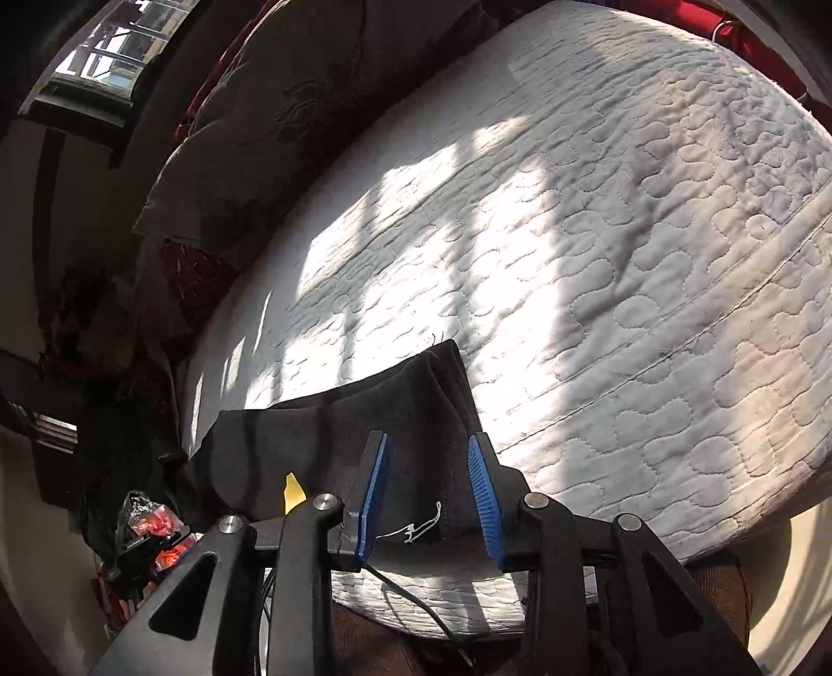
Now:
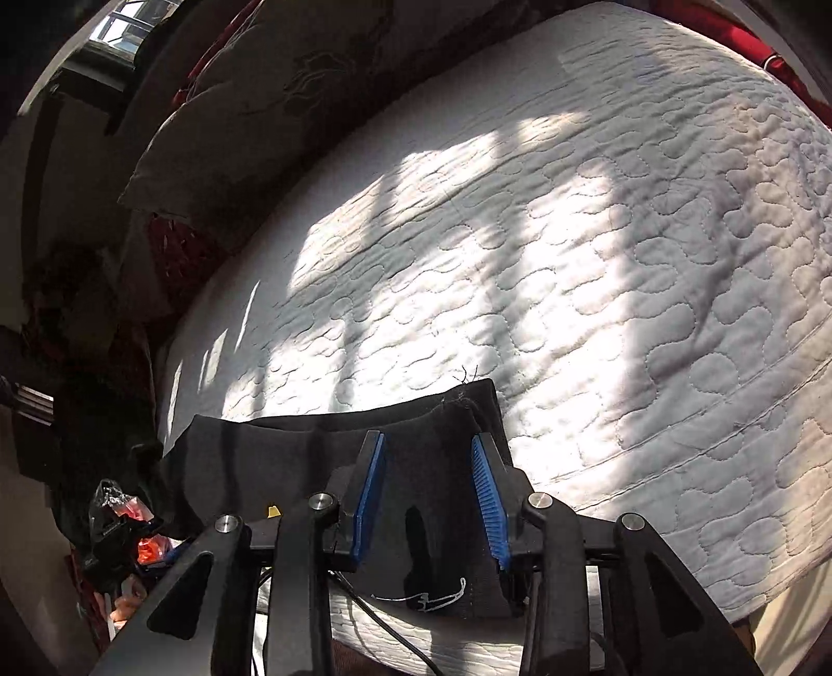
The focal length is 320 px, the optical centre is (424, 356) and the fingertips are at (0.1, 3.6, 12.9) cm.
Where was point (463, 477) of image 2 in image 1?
[436, 423]
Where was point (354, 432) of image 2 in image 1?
[352, 398]
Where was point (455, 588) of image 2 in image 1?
[433, 513]
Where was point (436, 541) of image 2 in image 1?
[416, 479]
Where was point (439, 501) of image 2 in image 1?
[417, 447]
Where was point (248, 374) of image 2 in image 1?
[266, 369]
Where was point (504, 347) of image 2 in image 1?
[463, 314]
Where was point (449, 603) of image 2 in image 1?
[429, 527]
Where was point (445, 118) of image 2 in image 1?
[417, 134]
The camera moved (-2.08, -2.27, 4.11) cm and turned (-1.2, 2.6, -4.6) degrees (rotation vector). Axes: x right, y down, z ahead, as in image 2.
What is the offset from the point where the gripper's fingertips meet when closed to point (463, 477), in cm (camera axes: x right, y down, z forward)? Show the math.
Match in image 1: (436, 423)
Lens distortion: too large to triangulate
Estimated depth ≈ 12.8 cm
Right of the camera ≈ 1.7 cm
Down from the camera ≈ 5.1 cm
From the fingertips = (right, down, depth) - fingertips = (1.7, 5.1, 12.8) - (0.1, 3.6, 12.9) = (1.6, 1.5, -0.1) cm
Is that point where the fingertips would close? maybe
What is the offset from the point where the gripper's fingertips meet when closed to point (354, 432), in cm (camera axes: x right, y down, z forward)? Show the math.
Match in image 1: (352, 398)
Lens distortion: small
With the camera's turn undone = (352, 398) rotated by (1.2, -2.6, 4.6) degrees = (334, 385)
Parallax in y = 385 - 432 = -47 px
Pixels from centre = 385 - 356 = 29 px
Depth = (focal length × move down - pixels from centre × move ahead) / parallax = (320 × (-2.27) - 29 × 4.11) / (-47) = (-726.4 - 119.19) / (-47) = -845.59 / (-47) = 18.0 cm
Right of the camera = (x - centre x) × depth / focal length = (354 - 424) × 18.0 / 320 = -3.9 cm
Down from the camera = (y - centre y) × depth / focal length = (432 - 356) × 18.0 / 320 = 4.3 cm
From the fingertips = (right, down, depth) - fingertips = (-3.9, 4.3, 18.0) - (0.1, 3.6, 12.9) = (-4.0, 0.7, 5.1) cm
Is that point where the fingertips would close? no
